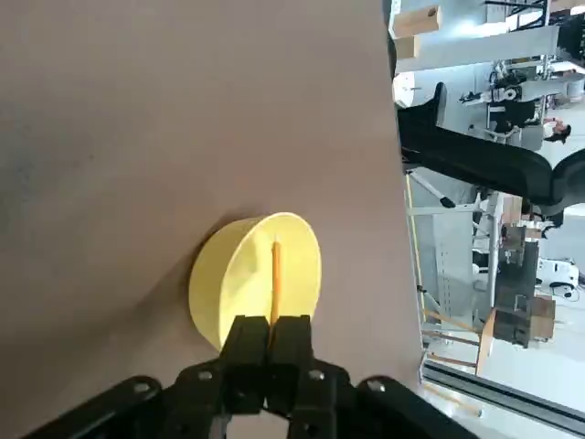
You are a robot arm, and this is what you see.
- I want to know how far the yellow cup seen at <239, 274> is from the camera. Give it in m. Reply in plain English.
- From the lens, the yellow cup seen at <239, 274> is about 0.284 metres away.
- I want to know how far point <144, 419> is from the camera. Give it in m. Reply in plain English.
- From the lens, point <144, 419> is about 0.093 metres away.
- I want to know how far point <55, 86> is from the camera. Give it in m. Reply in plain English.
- From the lens, point <55, 86> is about 0.169 metres away.
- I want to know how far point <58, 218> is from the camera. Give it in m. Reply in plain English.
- From the lens, point <58, 218> is about 0.177 metres away.
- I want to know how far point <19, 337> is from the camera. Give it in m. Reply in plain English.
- From the lens, point <19, 337> is about 0.169 metres away.
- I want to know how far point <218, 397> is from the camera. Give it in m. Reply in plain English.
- From the lens, point <218, 397> is about 0.093 metres away.
